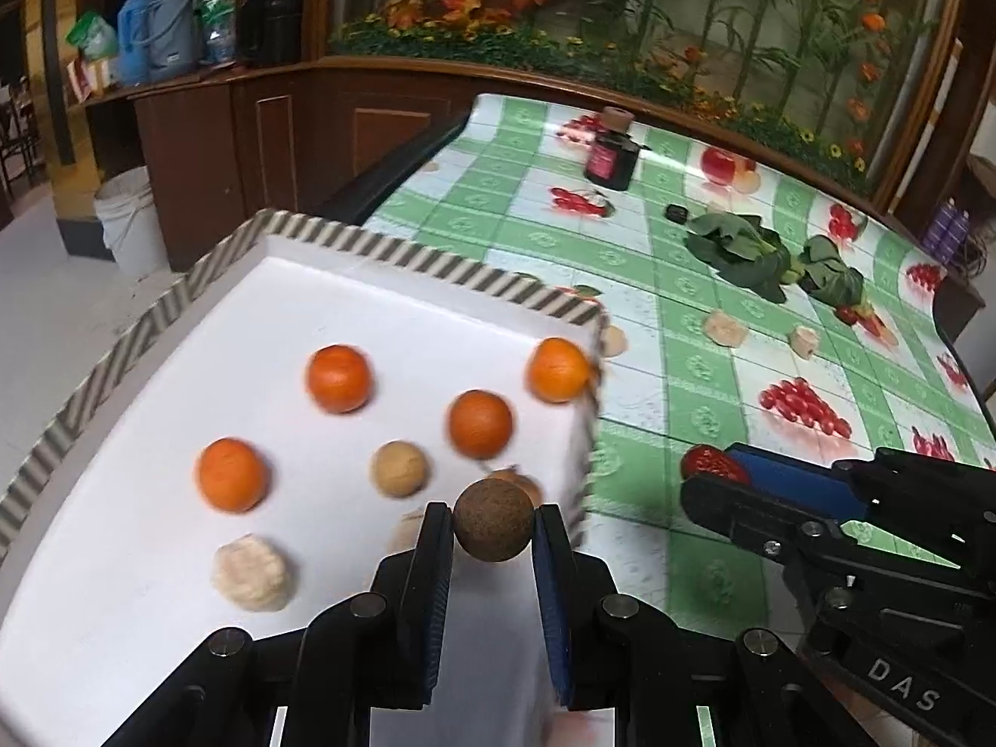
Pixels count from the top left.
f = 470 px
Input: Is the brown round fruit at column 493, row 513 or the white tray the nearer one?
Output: Between the brown round fruit at column 493, row 513 and the white tray, the lens is nearest to the brown round fruit.
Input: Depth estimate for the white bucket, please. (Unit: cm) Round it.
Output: From where the picture was taken, the white bucket is about 115 cm away.
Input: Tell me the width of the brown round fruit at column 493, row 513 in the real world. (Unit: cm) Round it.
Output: The real width of the brown round fruit at column 493, row 513 is roughly 2 cm.
